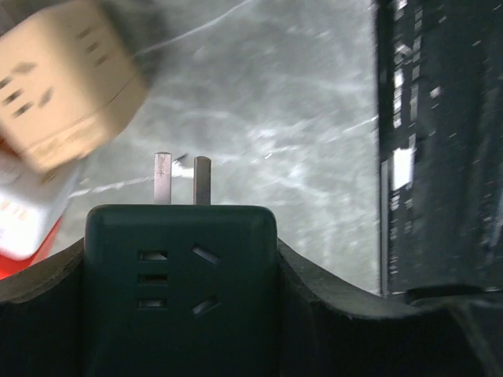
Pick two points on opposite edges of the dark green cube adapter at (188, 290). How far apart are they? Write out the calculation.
True size ≈ 5.4 cm
Edge pixels: (84, 290), (277, 290)
Size in pixels = 277 − 84 = 193 px
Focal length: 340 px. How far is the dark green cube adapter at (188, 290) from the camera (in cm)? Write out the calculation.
Depth = focal length × true size / size in pixels = 340 × 5.4 / 193 = 9.5 cm
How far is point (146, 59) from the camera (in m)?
0.187
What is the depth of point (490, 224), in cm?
22.1
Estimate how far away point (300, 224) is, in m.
0.243
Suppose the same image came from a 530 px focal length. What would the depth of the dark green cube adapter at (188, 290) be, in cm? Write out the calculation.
Depth = focal length × true size / size in pixels = 530 × 5.4 / 193 = 14.8 cm
